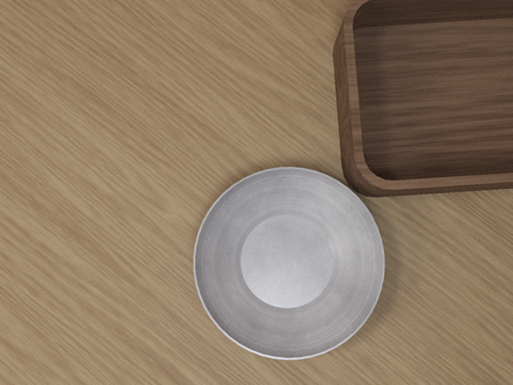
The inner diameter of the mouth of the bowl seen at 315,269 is 18 centimetres.
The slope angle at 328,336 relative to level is 50°.
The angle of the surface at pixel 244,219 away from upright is 56°.
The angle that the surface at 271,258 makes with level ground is 0°.
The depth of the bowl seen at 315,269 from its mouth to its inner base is 4 centimetres.
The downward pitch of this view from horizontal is 85°.
